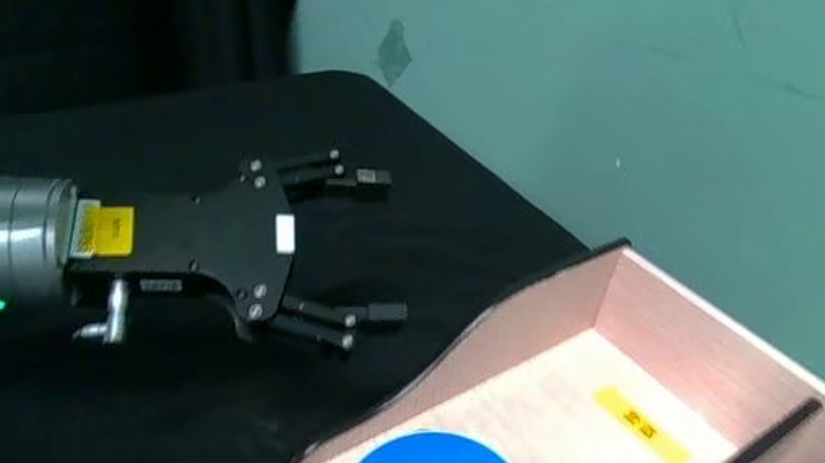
Measured across, the yellow sticker at (112, 229) comes to 1 in.
